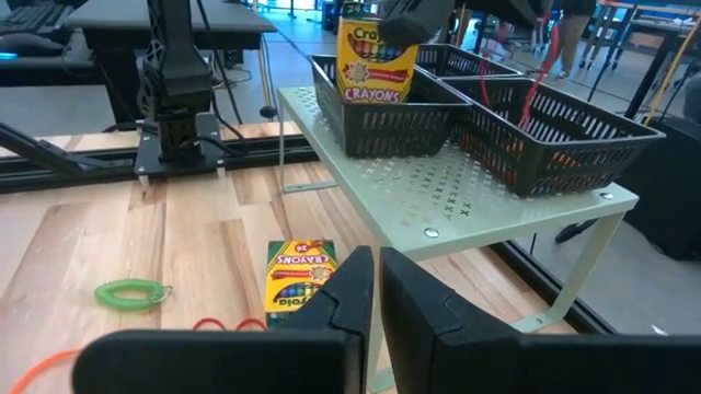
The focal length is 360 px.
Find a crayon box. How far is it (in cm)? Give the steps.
Location: (376, 64)
Opposite edges: (337, 50), (416, 58)
Span in the image = √((416 - 337)² + (58 - 50)²) = 79 px
Actual span ≈ 7.4 cm
Distance from the camera = focal length · actual span / span in the image = 360 · 7.4 / 79 = 33.7 cm
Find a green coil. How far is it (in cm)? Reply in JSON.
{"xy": [157, 291], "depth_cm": 34.9}
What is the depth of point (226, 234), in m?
0.440
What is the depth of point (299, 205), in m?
0.506
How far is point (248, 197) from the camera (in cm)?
51.0
